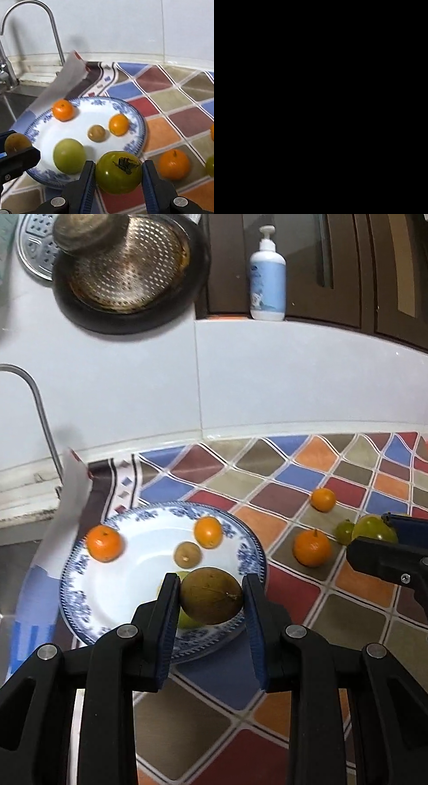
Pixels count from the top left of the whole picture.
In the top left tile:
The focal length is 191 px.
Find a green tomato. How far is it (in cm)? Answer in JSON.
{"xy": [118, 172], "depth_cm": 10.8}
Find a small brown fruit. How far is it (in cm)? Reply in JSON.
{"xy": [96, 132], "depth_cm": 29.7}
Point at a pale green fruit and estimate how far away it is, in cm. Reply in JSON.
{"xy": [69, 156], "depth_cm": 24.3}
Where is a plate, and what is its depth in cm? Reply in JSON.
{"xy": [85, 115], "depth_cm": 37.0}
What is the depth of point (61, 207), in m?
0.07
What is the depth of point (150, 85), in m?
0.44
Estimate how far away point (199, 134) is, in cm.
29.6
